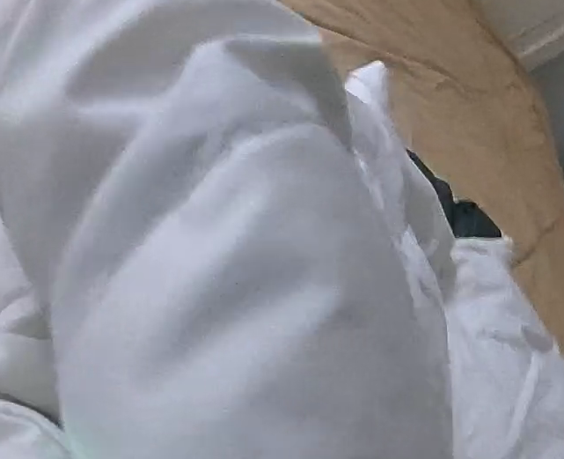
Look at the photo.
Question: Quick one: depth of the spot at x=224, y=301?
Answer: Around 7 cm

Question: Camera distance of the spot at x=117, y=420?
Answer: Around 7 cm

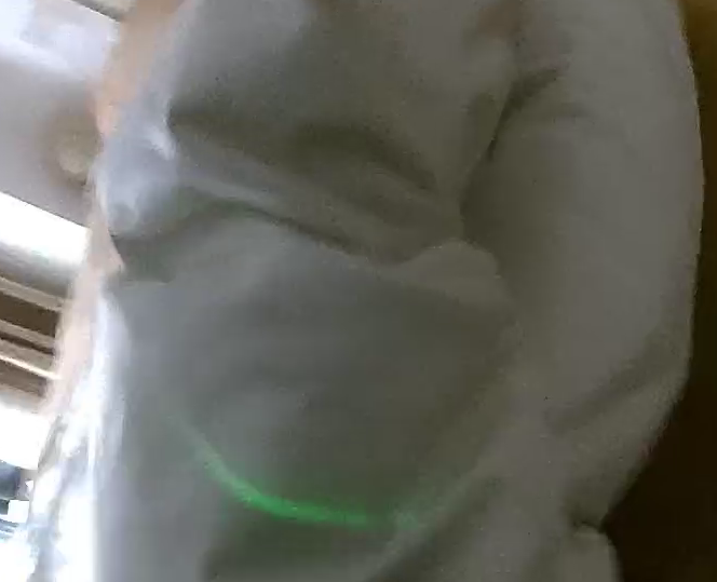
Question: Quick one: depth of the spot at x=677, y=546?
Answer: Around 14 cm

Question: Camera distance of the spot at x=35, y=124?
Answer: Around 176 cm

